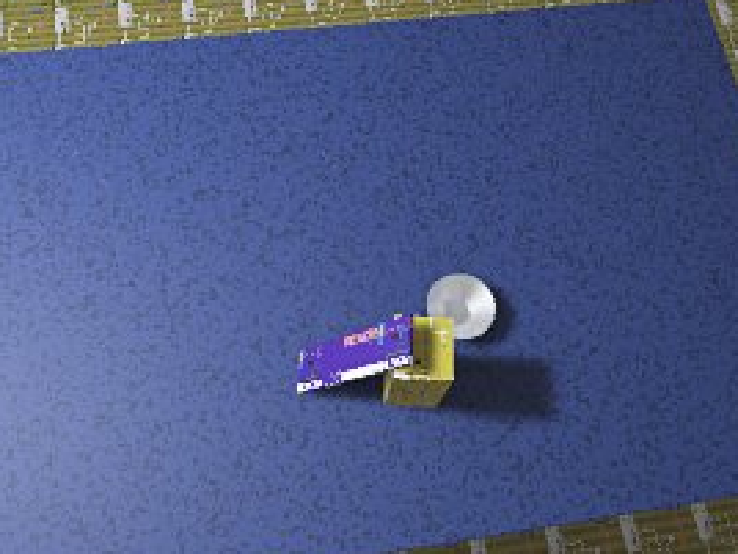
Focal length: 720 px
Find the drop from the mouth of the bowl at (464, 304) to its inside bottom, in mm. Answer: 27
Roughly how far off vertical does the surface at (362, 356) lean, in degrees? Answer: 37
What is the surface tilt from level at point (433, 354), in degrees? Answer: 0
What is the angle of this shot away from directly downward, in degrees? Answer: 23
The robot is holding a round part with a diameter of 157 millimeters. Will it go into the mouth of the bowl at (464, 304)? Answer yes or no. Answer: No.
